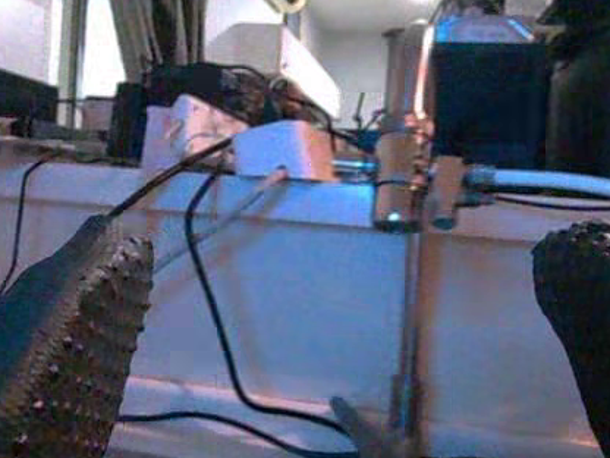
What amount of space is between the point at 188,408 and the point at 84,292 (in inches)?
18.35

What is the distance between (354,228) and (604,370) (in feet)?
1.229

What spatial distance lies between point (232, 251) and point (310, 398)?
0.437 feet

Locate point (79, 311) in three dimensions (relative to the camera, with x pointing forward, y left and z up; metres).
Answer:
(0.072, 0.027, -0.010)

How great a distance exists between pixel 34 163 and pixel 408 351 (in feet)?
1.167

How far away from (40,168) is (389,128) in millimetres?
376

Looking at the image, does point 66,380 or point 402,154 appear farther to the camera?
point 402,154

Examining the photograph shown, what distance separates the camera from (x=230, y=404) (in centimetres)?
50.1

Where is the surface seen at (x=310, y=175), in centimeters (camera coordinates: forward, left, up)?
(44.4, -0.3, 4.1)

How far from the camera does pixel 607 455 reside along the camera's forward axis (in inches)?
3.33

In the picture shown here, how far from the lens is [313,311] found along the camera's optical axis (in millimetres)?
472

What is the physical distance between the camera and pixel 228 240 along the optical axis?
0.484 m

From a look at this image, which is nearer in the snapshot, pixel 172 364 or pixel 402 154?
pixel 402 154

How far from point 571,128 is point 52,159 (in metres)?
0.461

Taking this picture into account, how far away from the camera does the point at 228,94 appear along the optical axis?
0.543 metres

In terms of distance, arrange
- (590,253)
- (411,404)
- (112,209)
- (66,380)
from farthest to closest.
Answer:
(112,209) → (411,404) → (590,253) → (66,380)

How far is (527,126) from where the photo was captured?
1.750 feet

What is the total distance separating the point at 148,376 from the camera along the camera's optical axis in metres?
0.523

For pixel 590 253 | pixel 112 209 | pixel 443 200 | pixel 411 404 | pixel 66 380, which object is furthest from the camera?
pixel 112 209

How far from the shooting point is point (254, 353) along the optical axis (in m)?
0.488

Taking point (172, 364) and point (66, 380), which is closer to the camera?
point (66, 380)

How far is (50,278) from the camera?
0.077 m

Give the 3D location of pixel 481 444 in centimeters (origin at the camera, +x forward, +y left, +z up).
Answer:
(46.1, -13.6, -16.5)
